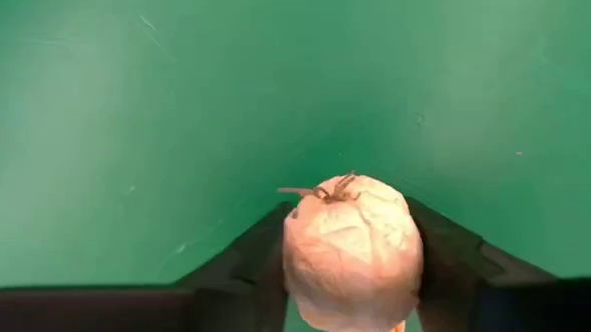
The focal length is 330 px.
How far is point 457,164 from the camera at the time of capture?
0.11 metres

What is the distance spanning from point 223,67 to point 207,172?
1.50 inches

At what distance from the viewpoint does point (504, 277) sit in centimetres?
5.8

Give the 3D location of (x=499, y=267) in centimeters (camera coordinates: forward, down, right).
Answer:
(6.1, 2.0, 4.0)

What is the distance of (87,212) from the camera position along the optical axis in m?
0.13

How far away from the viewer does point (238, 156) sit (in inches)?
4.63

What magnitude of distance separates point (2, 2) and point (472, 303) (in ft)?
0.61

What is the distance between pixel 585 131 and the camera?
0.10m

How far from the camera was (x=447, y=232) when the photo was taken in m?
0.08

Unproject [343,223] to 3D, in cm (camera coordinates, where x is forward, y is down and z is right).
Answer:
(7.8, 1.4, 1.2)

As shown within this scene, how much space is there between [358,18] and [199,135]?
6.9cm

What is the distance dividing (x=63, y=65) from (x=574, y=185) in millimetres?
187

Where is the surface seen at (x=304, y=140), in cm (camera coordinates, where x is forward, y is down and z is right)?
(11.4, -0.9, 0.3)

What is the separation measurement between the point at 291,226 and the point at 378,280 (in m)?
0.02

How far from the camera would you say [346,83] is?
11.0 centimetres

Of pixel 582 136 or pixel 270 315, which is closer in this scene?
pixel 270 315

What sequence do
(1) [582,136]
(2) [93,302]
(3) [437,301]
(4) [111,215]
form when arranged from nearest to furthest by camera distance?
(2) [93,302], (3) [437,301], (1) [582,136], (4) [111,215]

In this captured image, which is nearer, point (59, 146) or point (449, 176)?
point (449, 176)

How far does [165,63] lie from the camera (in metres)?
0.12

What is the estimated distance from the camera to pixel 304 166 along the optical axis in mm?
114

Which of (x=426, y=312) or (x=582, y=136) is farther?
(x=582, y=136)

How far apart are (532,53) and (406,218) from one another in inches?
2.83

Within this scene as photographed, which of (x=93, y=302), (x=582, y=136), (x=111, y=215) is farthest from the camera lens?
(x=111, y=215)
